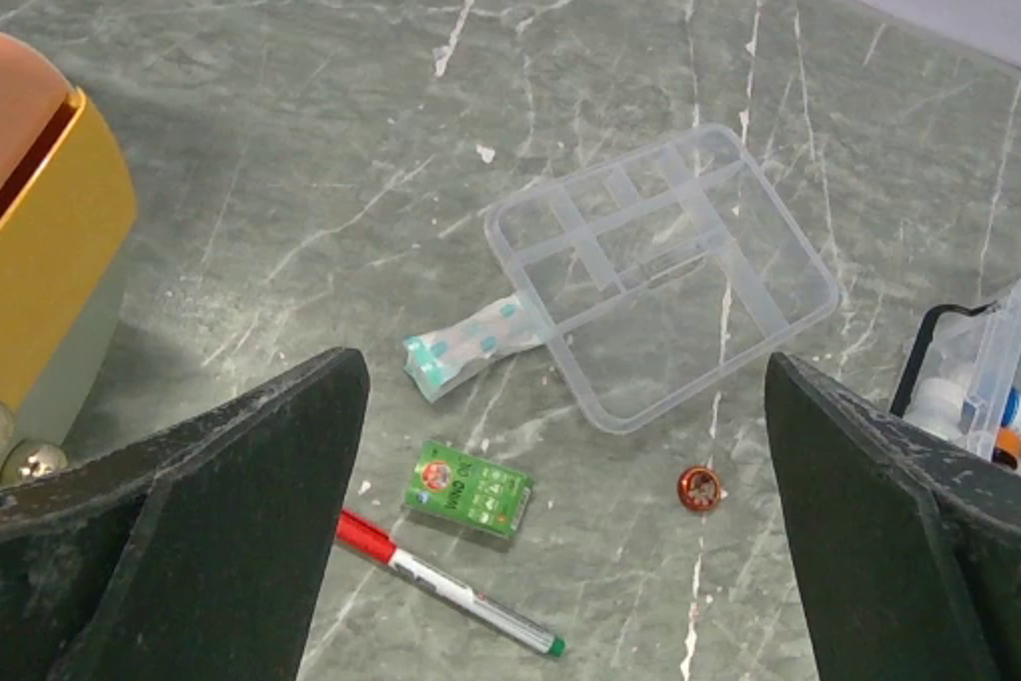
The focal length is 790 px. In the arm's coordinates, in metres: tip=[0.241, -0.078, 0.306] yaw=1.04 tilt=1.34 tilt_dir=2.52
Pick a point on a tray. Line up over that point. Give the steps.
Tray: pixel (661, 273)
Spot straight below the gripper: (409, 550)
Offset right in the picture: about 0.145 m
Offset up in the picture: about 0.181 m
Picture right, in the arm's axes = (cos(yaw), sin(yaw)) = (cos(1.04), sin(1.04)) = (0.506, 0.862)
Picture up, in the arm's axes = (-sin(yaw), cos(yaw)) = (-0.862, 0.506)
Move = offset right * picture right + offset up * picture up = 0.145 * (0.506, 0.862) + 0.181 * (-0.862, 0.506) = (-0.083, 0.217) m
Goal = tip + move = (0.241, -0.078) + (-0.083, 0.217) = (0.158, 0.139) m
Distance to move = sqrt((-0.083)^2 + 0.217^2) = 0.232 m
Already lined up (within 0.02 m)? 0.232 >= 0.02, so no
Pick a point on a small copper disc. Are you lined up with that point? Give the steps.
Small copper disc: pixel (699, 487)
Spot straight below the gripper: (409, 550)
Offset right in the picture: about 0.164 m
Offset up in the picture: about 0.043 m
Picture right, in the arm's axes = (cos(yaw), sin(yaw)) = (cos(1.04), sin(1.04)) = (0.506, 0.862)
Picture up, in the arm's axes = (-sin(yaw), cos(yaw)) = (-0.862, 0.506)
Move = offset right * picture right + offset up * picture up = 0.164 * (0.506, 0.862) + 0.043 * (-0.862, 0.506) = (0.046, 0.163) m
Goal = tip + move = (0.241, -0.078) + (0.046, 0.163) = (0.287, 0.085) m
Distance to move = sqrt(0.046^2 + 0.163^2) = 0.169 m
Lined up (within 0.02 m)? 0.169 >= 0.02, so no
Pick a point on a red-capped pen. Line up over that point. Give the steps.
Red-capped pen: pixel (443, 583)
Spot straight below the gripper: (409, 550)
Offset right in the picture: about 0.018 m
Offset up in the picture: about -0.015 m
Picture right, in the arm's axes = (cos(yaw), sin(yaw)) = (cos(1.04), sin(1.04)) = (0.506, 0.862)
Picture up, in the arm's axes = (-sin(yaw), cos(yaw)) = (-0.862, 0.506)
Move = offset right * picture right + offset up * picture up = 0.018 * (0.506, 0.862) + (-0.015) * (-0.862, 0.506) = (0.022, 0.008) m
Goal = tip + move = (0.241, -0.078) + (0.022, 0.008) = (0.263, -0.070) m
Distance to move = sqrt(0.022^2 + 0.008^2) = 0.023 m
Already lined up (within 0.02 m)? 0.023 >= 0.02, so no
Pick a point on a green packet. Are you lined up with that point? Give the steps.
Green packet: pixel (469, 487)
Spot straight below the gripper: (409, 550)
Offset right in the picture: about 0.026 m
Offset up in the picture: about 0.031 m
Picture right, in the arm's axes = (cos(yaw), sin(yaw)) = (cos(1.04), sin(1.04)) = (0.506, 0.862)
Picture up, in the arm's axes = (-sin(yaw), cos(yaw)) = (-0.862, 0.506)
Move = offset right * picture right + offset up * picture up = 0.026 * (0.506, 0.862) + 0.031 * (-0.862, 0.506) = (-0.014, 0.038) m
Goal = tip + move = (0.241, -0.078) + (-0.014, 0.038) = (0.227, -0.040) m
Distance to move = sqrt((-0.014)^2 + 0.038^2) = 0.040 m
Lined up (within 0.02 m)? 0.040 >= 0.02, so no
